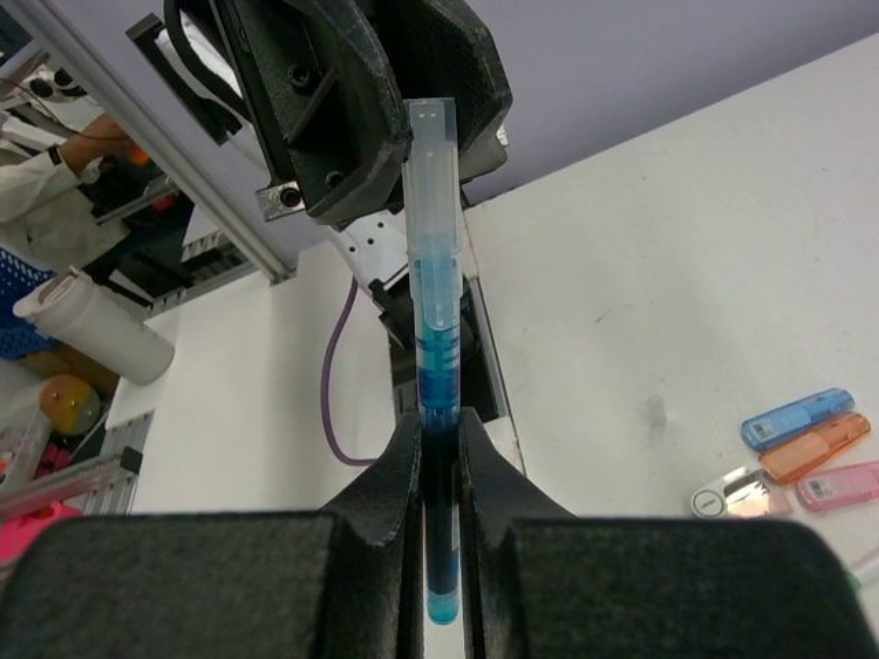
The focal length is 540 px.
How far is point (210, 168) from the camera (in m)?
0.70
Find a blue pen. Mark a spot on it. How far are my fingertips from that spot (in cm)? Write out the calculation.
Where the fingertips would meet: at (445, 403), depth ~ 14.9 cm
Blue pen: at (776, 426), depth ~ 42.8 cm
Forward = object depth - fingertip depth = 42.8 - 14.9 = 27.9 cm
Right of the fingertips ~ 26.2 cm
Down from the fingertips ~ 5.3 cm
Straight-line distance = sqrt(forward**2 + right**2 + down**2) = sqrt(27.9**2 + 26.2**2 + 5.3**2) = 38.6 cm
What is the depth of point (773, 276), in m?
0.52
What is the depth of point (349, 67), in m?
0.11
